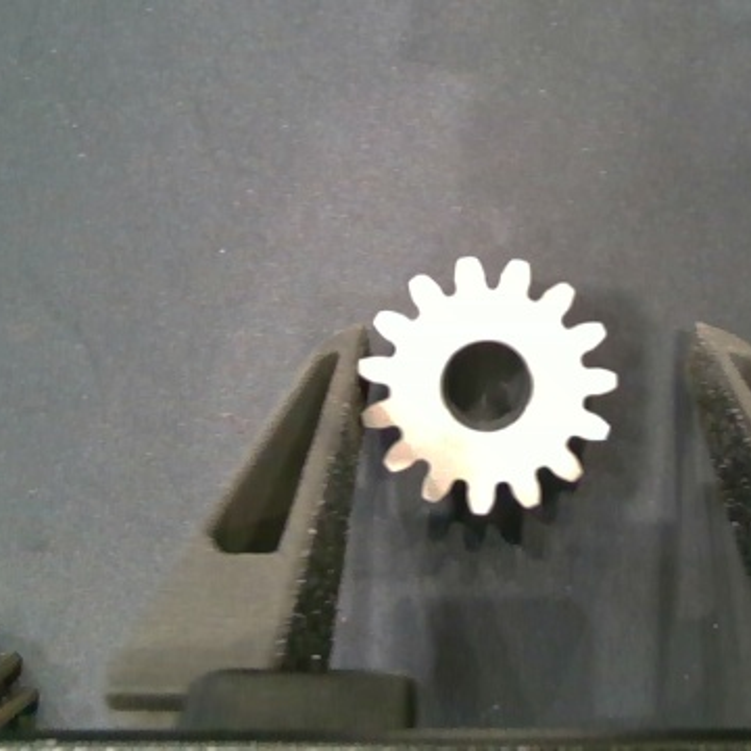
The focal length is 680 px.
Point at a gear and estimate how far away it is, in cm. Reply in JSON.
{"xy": [487, 378], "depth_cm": 12.8}
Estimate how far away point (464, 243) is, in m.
0.136
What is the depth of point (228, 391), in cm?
13.8
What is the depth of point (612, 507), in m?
0.138
